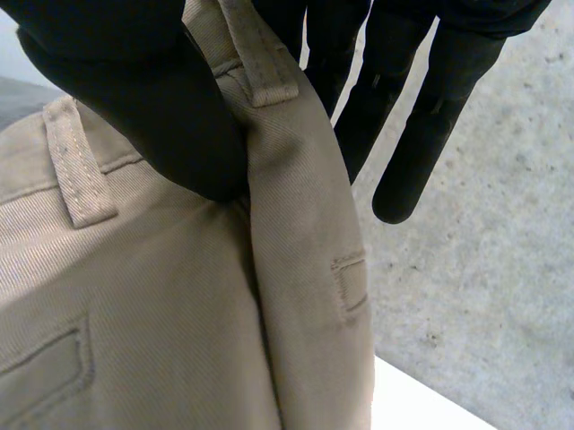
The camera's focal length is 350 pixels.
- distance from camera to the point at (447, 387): 57.4 cm
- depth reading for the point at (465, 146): 59.4 cm
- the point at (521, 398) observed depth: 54.0 cm
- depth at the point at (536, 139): 56.1 cm
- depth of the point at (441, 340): 58.3 cm
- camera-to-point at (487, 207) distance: 57.6 cm
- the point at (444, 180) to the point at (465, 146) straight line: 6.7 cm
